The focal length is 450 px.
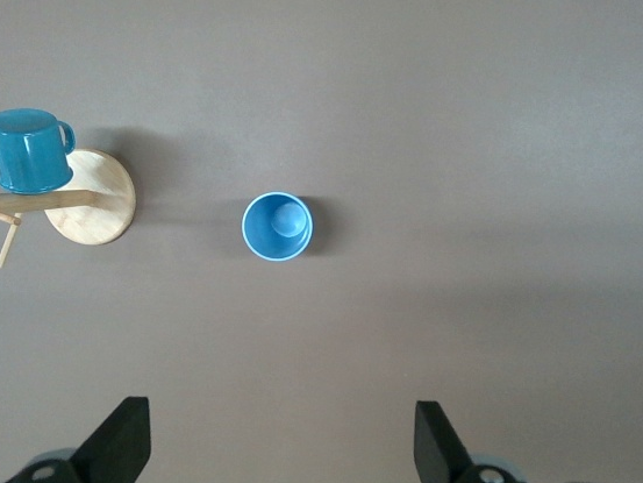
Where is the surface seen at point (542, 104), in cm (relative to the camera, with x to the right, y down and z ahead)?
(27.5, -17.1, 57.0)

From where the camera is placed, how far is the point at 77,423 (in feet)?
2.19

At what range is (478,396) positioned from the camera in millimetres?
625

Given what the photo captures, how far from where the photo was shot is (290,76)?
1.909ft

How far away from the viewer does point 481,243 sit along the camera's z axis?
0.60 meters

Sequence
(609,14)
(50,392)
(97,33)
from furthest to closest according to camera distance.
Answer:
(50,392)
(97,33)
(609,14)

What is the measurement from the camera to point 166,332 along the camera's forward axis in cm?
63.8

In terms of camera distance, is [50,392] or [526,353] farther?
[50,392]

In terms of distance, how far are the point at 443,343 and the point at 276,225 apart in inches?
11.04

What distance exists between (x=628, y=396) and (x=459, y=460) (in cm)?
64.8

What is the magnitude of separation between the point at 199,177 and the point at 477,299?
0.41 metres

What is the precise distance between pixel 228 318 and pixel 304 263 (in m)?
0.13

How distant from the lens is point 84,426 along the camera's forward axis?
0.67 metres

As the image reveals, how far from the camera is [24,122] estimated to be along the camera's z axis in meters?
0.46

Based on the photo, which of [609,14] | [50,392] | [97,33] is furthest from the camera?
[50,392]

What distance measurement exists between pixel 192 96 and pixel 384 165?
0.27 m

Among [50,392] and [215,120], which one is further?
[50,392]

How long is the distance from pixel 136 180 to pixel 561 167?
21.96 inches

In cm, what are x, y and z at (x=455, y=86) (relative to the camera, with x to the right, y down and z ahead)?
(16.7, -19.3, 57.2)

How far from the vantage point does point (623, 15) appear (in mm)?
552

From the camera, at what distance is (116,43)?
588 millimetres

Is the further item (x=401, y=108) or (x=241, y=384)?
(x=241, y=384)

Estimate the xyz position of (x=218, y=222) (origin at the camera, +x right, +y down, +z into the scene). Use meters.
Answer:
(-0.141, -0.025, 0.613)
